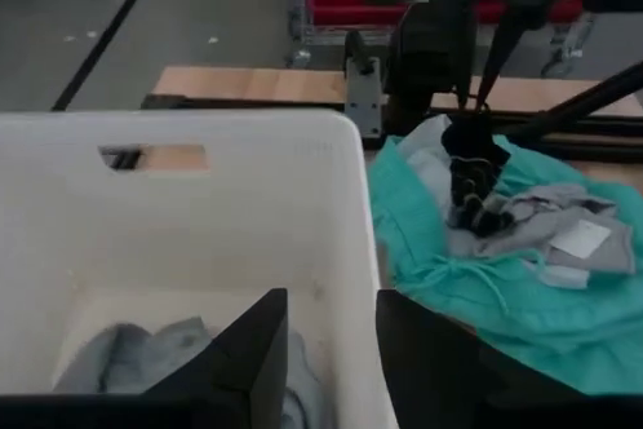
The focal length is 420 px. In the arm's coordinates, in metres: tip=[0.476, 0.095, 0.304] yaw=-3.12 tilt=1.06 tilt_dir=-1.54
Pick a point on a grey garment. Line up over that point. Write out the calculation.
Grey garment: pixel (138, 362)
Spot straight below the gripper: below the image
Error right in the image: about -0.152 m
Error up in the image: about 0.093 m
Image right, in the arm's axes = (cos(yaw), sin(yaw)) = (cos(-3.12), sin(-3.12)) = (-1.000, -0.022)
Image up, in the arm's axes = (-sin(yaw), cos(yaw)) = (0.022, -1.000)
Move = error right * image right + error up * image up = -0.152 * (-1.000, -0.022) + 0.093 * (0.022, -1.000) = (0.154, -0.090) m
Target = tip + move = (0.476, 0.095) + (0.154, -0.090) = (0.630, 0.005) m
Distance to move = sqrt(0.154^2 + (-0.090)^2) = 0.178 m
Lined up before the move (within 0.02 m)? 0.178 >= 0.02, so no
